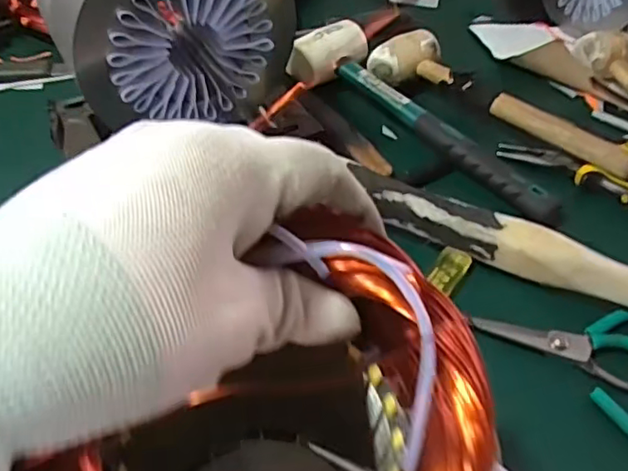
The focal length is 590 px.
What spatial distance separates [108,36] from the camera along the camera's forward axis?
0.366m

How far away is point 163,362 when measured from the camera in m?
0.144

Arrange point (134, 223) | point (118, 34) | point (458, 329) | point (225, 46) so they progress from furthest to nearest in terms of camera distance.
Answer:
point (225, 46) > point (118, 34) > point (458, 329) > point (134, 223)

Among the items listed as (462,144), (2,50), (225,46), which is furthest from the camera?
(2,50)

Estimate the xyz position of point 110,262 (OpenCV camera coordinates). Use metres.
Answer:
(-0.047, 0.006, 0.138)

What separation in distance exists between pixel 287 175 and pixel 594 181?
0.405 m

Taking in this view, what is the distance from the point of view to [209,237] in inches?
5.99

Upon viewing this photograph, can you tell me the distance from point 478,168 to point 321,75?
0.584ft

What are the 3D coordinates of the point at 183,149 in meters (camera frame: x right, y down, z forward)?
(-0.034, -0.023, 0.155)

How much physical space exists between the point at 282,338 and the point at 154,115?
0.933ft

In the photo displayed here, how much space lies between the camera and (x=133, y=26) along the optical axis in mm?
368

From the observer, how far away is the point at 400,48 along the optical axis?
22.21 inches

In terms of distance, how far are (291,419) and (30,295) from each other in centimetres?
21.7

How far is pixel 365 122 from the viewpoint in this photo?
56.4 cm

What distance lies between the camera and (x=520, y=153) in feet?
1.716

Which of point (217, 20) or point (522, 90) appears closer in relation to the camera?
point (217, 20)

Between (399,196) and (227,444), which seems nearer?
(227,444)

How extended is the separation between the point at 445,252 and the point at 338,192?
26.0 cm

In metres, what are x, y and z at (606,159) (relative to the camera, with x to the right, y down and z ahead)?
(0.240, -0.062, 0.482)

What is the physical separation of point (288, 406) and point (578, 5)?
60.1 centimetres

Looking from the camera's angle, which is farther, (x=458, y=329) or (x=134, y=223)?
(x=458, y=329)

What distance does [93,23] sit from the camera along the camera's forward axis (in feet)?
1.177

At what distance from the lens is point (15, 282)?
0.431 ft
